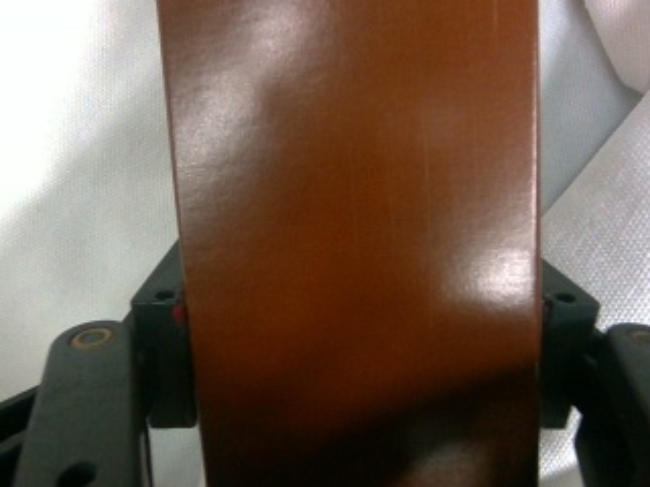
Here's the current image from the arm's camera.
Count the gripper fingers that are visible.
There are two gripper fingers visible.
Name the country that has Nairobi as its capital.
Kenya
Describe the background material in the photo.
White woven fabric
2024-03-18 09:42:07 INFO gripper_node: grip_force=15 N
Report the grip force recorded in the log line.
15 N
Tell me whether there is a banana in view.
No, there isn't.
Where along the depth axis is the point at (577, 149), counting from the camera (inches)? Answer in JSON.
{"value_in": 4.8}
